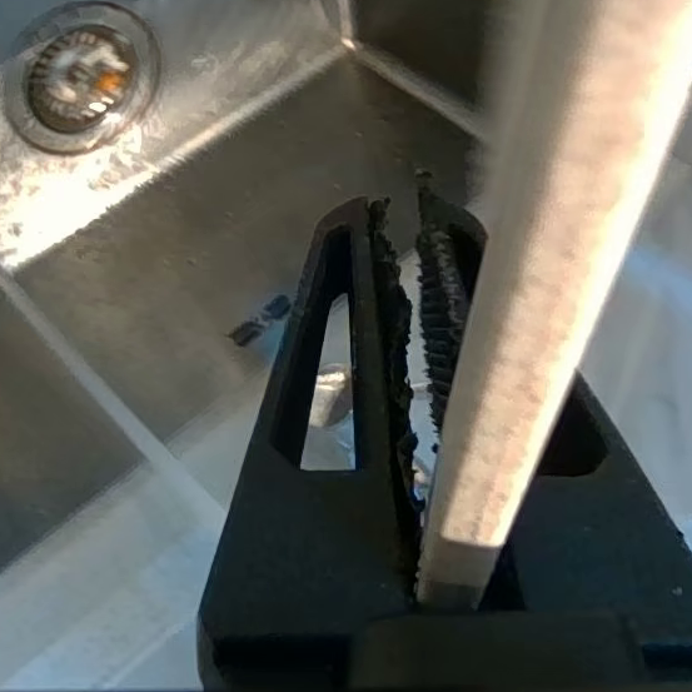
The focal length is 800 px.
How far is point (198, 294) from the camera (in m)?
0.602
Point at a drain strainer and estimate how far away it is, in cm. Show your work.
Pixel: (81, 68)
Endpoints: (13, 127), (144, 24)
Size in pixels = √((144 − 13)² + (127 − 24)²) = 167 px
Physical size ≈ 11.9 cm
Depth = focal length × physical size / size in pixels = 800 × 11.9 / 167 = 57.0 cm
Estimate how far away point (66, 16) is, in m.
0.543
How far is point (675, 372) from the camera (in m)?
0.676
